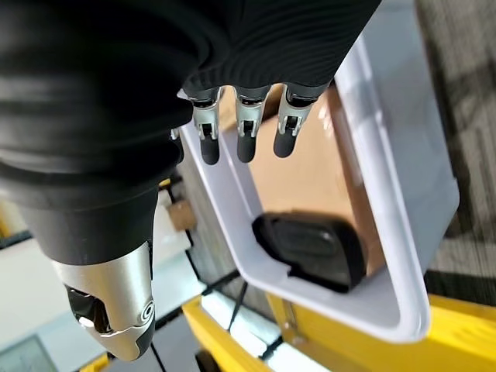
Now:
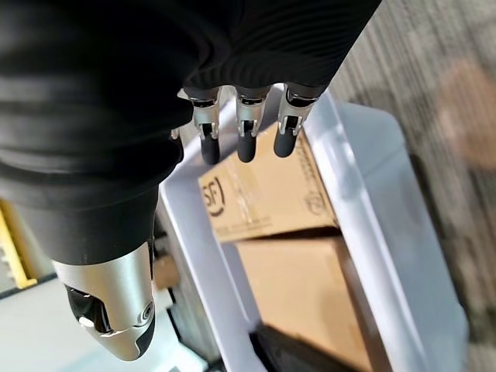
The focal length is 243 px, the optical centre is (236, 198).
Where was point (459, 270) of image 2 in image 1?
[466, 166]
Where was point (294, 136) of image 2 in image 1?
on the gripper
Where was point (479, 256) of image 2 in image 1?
[488, 148]
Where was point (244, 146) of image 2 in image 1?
on the gripper
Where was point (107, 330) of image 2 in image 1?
on the gripper
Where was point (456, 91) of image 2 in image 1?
out of view
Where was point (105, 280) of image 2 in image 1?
on the gripper
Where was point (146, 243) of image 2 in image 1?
on the gripper
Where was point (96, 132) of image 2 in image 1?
on the gripper
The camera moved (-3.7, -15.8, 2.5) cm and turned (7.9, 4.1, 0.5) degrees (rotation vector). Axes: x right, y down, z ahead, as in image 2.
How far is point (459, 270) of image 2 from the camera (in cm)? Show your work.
In image 1: (466, 166)
Lens distortion: small
Corrected for the turn = (466, 166) rotated by (-7.9, -4.1, -0.5) degrees = (433, 199)
Disparity in y = 199 - 270 = -71 px
Pixels from centre = 199 - 198 = 1 px
Depth = (focal length * move down - pixels from centre * move ahead) / disparity = (243 * (-15.8) - 1 * 2.5) / (-71) = (-3839.4 - 2.5) / (-71) = -3841.9 / (-71) = 54.1 cm
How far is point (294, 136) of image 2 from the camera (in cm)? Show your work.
In image 1: it moves with the camera, so can't triangulate
Depth by eye: about 15.4 cm
